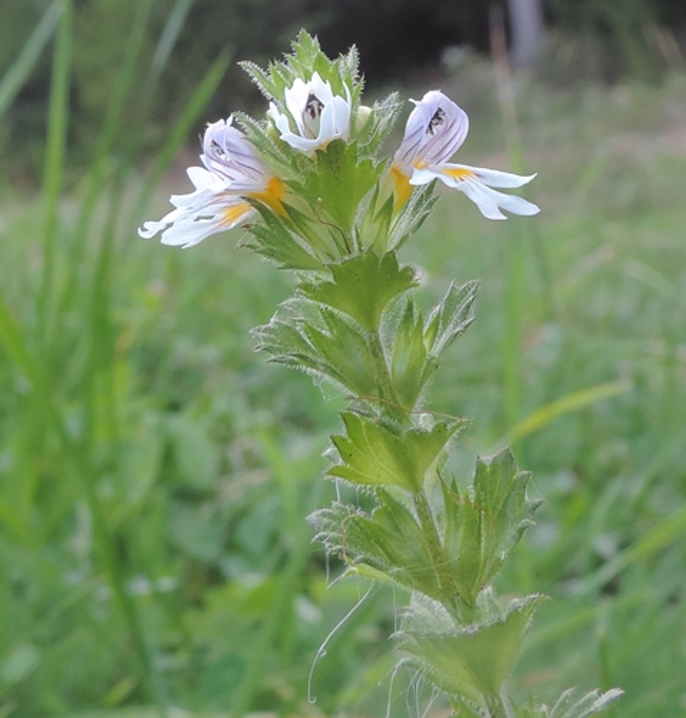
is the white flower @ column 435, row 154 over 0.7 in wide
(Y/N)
N

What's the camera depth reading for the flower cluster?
~3.3 in

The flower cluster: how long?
~1.0 in

